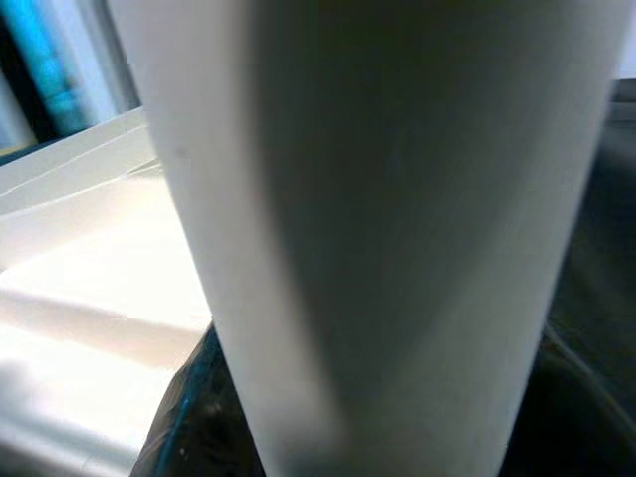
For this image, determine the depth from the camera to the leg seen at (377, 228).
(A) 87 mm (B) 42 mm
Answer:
B
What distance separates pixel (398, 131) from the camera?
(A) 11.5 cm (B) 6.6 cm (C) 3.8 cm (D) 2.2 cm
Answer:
C
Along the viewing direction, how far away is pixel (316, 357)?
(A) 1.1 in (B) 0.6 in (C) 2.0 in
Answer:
C
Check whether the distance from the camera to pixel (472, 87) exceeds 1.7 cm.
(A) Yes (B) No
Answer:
A
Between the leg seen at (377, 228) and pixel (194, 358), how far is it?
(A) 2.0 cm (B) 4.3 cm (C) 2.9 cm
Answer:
B
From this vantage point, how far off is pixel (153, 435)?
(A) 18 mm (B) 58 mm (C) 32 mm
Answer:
B
